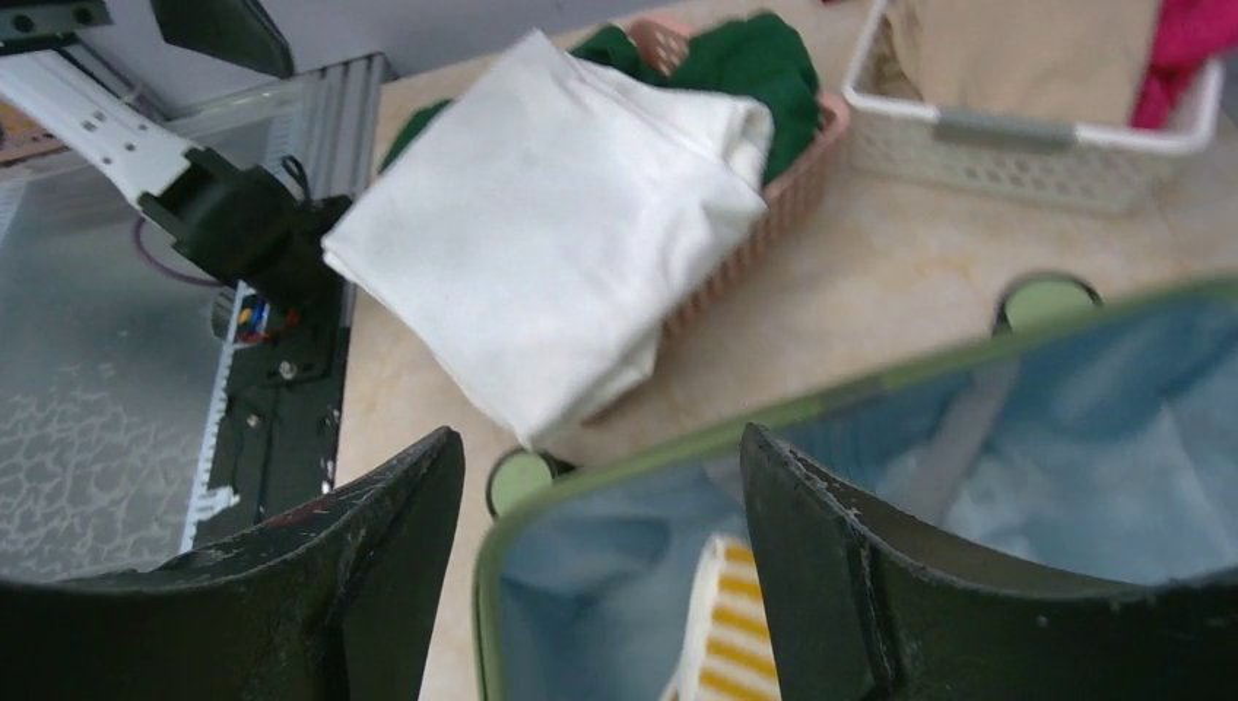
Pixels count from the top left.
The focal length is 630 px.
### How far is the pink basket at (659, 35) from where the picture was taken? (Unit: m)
Maybe 0.52 m.

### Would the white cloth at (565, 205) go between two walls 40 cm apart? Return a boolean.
true

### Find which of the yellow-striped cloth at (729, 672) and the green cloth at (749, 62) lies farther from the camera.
The green cloth sits farther back.

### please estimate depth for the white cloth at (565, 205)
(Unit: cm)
Maybe 40 cm.

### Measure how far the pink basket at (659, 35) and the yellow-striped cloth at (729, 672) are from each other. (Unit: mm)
Estimated: 468 mm.

